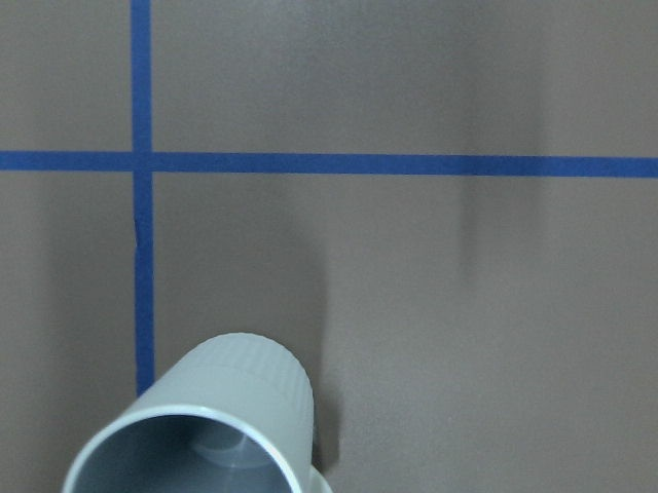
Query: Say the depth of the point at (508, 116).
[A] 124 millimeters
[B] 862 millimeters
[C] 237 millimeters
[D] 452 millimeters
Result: C
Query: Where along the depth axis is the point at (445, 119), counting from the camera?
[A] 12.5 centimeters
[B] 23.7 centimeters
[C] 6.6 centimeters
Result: B
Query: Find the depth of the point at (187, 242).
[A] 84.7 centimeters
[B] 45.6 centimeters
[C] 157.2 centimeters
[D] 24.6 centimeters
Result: D
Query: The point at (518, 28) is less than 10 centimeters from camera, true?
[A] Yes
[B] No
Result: B
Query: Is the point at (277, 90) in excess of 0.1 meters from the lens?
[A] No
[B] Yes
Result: B
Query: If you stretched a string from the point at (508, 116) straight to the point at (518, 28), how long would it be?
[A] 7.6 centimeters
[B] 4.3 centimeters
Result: B
